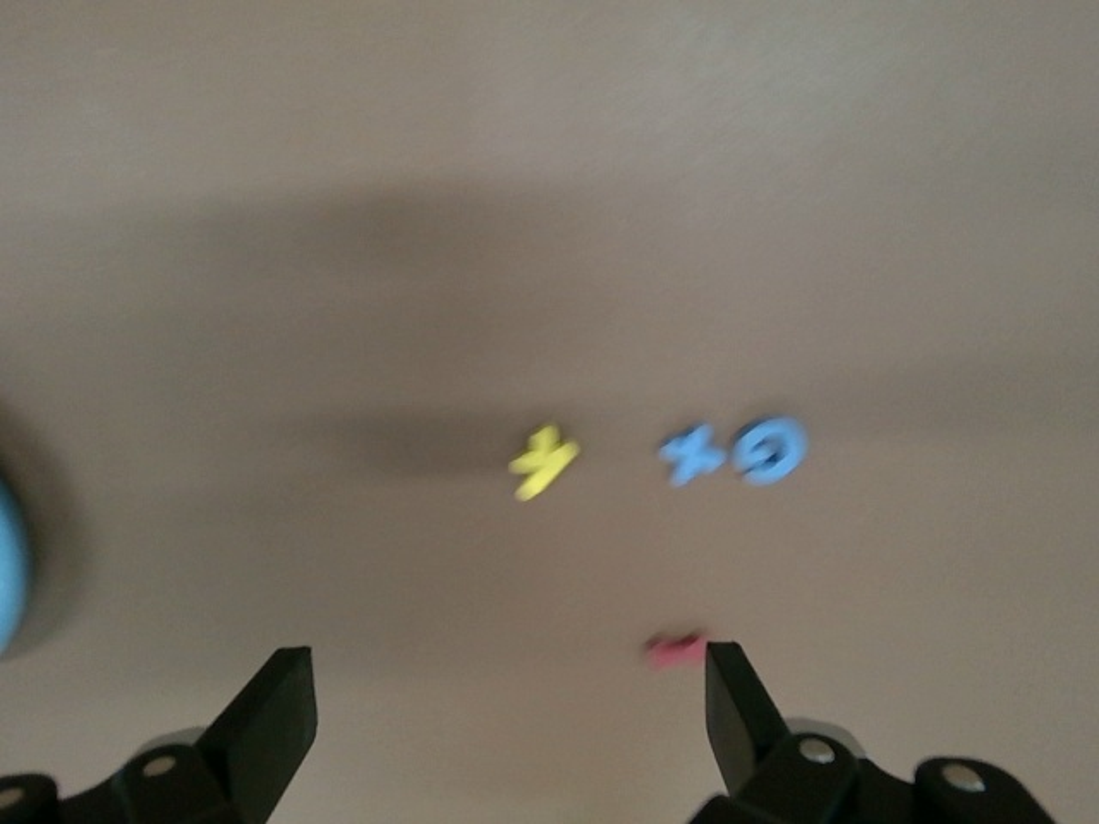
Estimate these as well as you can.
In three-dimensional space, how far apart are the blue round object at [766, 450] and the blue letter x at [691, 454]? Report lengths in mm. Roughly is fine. 38 mm.
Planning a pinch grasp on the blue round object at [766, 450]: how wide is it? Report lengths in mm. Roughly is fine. 38 mm.
